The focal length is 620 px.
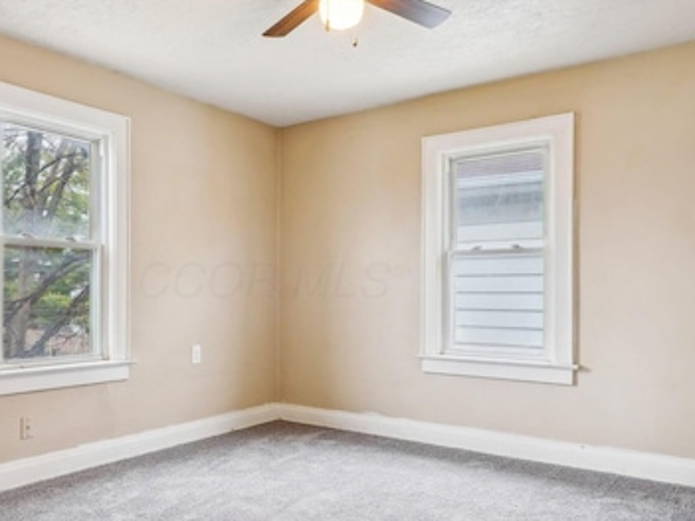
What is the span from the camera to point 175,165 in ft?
14.1

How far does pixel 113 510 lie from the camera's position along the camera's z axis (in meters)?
2.88

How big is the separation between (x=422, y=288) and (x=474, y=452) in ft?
3.81

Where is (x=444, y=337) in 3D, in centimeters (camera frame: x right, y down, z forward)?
(66, 55, 454)

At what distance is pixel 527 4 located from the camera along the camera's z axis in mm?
3206

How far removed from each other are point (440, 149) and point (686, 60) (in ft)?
4.81

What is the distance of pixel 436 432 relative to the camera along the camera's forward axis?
14.6ft

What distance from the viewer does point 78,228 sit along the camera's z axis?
3702 mm

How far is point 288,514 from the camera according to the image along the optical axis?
296 cm

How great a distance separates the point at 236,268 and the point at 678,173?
2.94 meters

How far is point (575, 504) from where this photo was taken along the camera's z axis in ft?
10.8

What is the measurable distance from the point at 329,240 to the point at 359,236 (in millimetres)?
266

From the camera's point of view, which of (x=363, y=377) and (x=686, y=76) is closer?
(x=686, y=76)

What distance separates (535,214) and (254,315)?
221 centimetres

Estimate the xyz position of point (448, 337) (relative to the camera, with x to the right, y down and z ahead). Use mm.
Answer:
(692, 552, 4542)

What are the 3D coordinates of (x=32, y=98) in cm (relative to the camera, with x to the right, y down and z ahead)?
(-178, -92, 335)

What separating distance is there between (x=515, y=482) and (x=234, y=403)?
7.03ft

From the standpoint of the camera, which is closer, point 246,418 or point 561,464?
point 561,464

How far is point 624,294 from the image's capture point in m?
3.93

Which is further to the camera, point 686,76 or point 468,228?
point 468,228

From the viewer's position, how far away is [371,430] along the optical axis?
15.5ft
